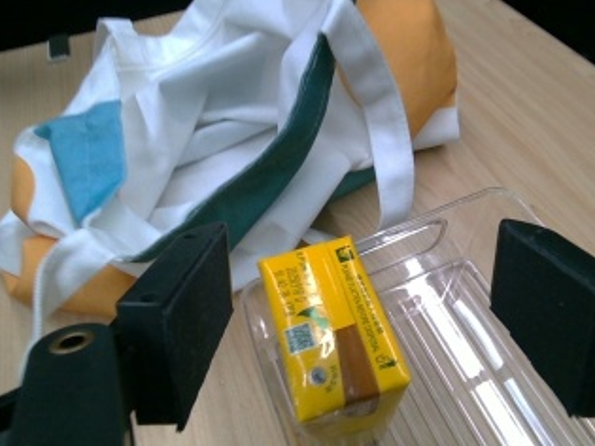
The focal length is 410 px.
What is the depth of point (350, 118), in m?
0.27
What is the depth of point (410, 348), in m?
0.26
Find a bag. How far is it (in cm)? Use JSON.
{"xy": [216, 127], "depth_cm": 34.1}
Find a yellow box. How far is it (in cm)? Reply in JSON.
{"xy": [340, 352], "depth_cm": 14.1}
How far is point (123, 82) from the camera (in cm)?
33.9
